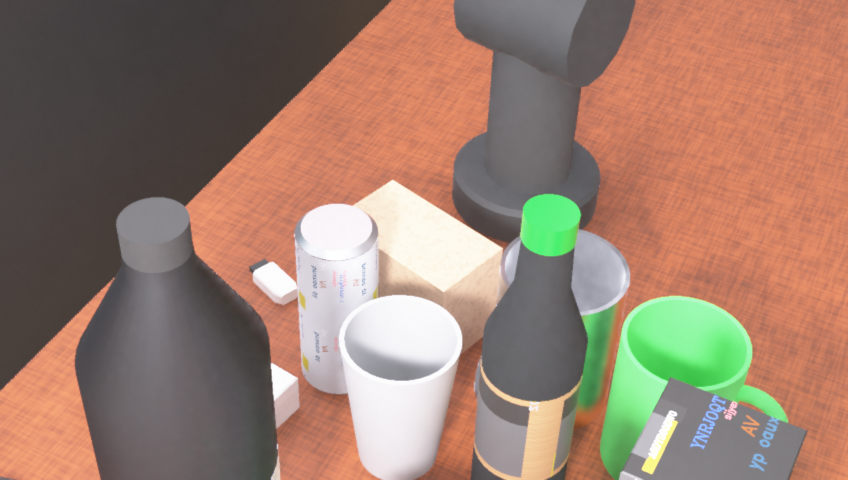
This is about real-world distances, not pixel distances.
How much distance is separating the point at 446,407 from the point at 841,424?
0.283m

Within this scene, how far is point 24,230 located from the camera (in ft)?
3.935

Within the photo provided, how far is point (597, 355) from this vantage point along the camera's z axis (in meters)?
0.794

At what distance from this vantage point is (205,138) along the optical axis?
4.789 ft

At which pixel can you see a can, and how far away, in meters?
(332, 285), 0.779 meters

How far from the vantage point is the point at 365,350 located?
0.786 meters

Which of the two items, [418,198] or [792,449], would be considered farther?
[418,198]

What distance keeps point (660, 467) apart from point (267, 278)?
1.383 feet

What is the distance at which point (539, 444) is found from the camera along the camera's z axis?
0.730 metres

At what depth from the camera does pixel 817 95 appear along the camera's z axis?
1.140 metres

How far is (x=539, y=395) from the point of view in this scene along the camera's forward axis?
0.700 meters

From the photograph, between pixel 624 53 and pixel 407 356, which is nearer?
pixel 407 356

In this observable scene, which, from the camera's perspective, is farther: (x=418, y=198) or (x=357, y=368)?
(x=418, y=198)

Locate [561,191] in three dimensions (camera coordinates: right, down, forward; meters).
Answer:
(0.108, -0.038, 0.970)

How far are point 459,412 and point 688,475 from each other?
0.294 m

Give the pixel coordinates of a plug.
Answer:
[274,282]

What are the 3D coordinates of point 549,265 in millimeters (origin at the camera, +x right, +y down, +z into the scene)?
(66, 13, 654)

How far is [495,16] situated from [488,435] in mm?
302

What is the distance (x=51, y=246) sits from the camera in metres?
1.248
